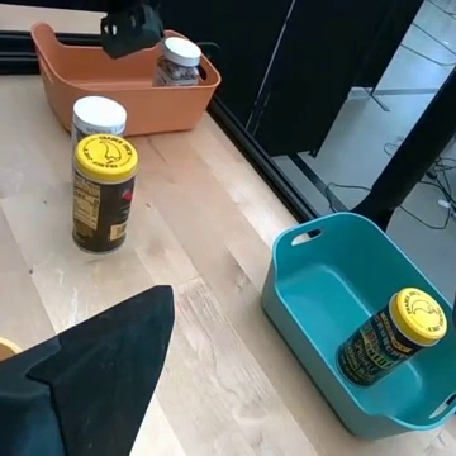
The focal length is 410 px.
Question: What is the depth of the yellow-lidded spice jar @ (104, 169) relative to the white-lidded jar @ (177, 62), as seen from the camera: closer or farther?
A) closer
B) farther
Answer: A) closer

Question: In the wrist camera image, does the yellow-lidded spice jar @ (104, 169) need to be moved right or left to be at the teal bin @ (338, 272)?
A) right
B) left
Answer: A) right

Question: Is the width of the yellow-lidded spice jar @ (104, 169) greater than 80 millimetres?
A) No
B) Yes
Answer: A) No

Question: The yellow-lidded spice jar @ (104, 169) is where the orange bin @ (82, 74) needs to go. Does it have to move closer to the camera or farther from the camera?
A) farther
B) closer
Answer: B) closer

